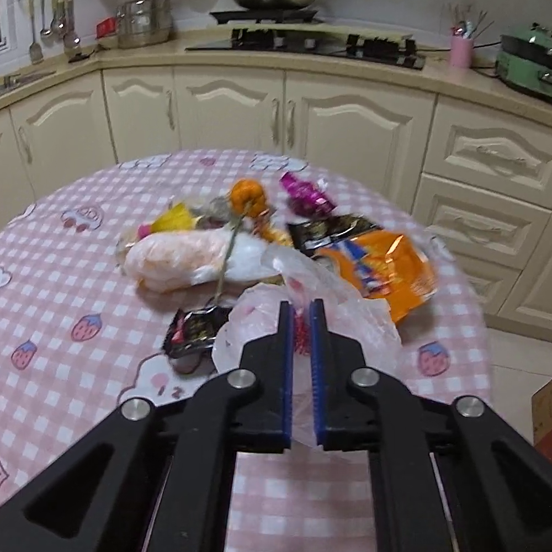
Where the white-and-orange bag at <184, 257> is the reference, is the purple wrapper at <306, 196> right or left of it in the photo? right
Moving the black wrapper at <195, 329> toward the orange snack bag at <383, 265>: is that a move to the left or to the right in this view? right
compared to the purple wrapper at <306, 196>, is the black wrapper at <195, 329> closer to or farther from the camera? closer
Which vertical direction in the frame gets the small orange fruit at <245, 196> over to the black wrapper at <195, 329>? down
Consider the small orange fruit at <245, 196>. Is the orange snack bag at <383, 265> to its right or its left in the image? right
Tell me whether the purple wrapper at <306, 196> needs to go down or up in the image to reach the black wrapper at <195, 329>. down
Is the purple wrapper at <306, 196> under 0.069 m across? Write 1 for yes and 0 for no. 1
